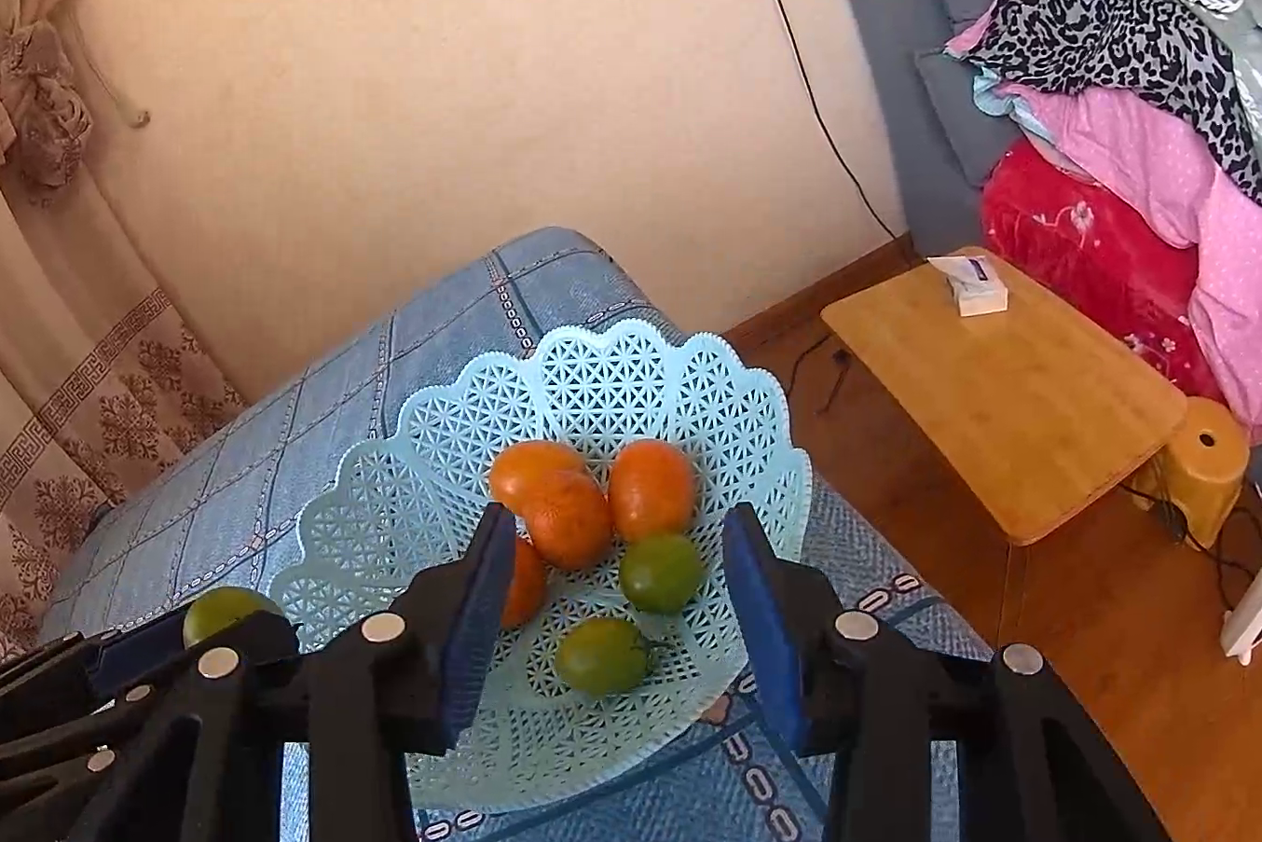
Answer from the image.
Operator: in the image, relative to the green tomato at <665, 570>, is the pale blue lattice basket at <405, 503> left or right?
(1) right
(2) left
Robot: (2) left
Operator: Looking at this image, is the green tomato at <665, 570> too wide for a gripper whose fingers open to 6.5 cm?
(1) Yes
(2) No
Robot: (2) No
